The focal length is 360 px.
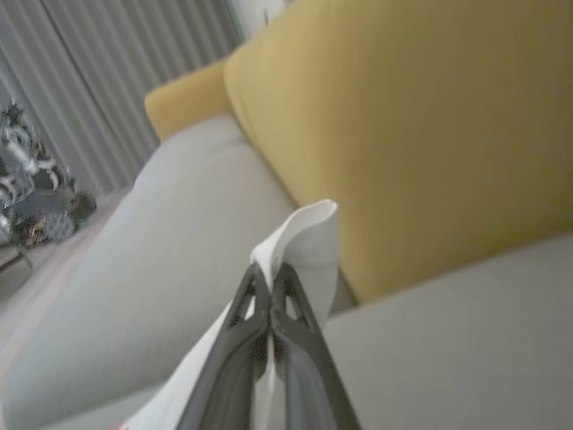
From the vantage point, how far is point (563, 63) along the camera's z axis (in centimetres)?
40.1

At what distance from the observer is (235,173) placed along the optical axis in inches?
41.60

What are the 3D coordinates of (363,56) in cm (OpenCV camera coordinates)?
(7.5, -15.4, 37.1)

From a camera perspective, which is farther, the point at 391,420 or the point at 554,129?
the point at 554,129

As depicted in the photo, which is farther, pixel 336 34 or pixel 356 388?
pixel 336 34

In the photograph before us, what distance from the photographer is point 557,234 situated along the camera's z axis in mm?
482

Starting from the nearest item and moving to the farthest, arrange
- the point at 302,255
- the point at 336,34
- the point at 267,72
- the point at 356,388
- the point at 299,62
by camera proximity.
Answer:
the point at 302,255, the point at 356,388, the point at 336,34, the point at 299,62, the point at 267,72

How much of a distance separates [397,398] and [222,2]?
11.527ft

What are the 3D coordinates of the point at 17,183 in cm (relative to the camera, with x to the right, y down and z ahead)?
(-235.1, -28.0, 304.8)

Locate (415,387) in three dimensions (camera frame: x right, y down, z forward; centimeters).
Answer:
(9.4, 12.5, 25.8)

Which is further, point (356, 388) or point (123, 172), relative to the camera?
point (123, 172)

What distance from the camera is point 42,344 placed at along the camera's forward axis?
55.1 cm

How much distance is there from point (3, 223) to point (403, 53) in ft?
11.01

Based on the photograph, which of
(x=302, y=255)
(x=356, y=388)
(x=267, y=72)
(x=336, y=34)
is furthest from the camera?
(x=267, y=72)

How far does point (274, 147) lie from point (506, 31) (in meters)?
0.53

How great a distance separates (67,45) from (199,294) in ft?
11.19

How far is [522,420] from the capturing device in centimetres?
21.4

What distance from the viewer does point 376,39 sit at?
36.7 cm

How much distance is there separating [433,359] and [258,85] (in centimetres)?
66.6

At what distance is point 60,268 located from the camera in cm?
198.0

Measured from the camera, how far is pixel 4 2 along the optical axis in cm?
286.2

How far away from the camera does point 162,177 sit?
132.7 centimetres

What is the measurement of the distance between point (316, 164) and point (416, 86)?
142 millimetres
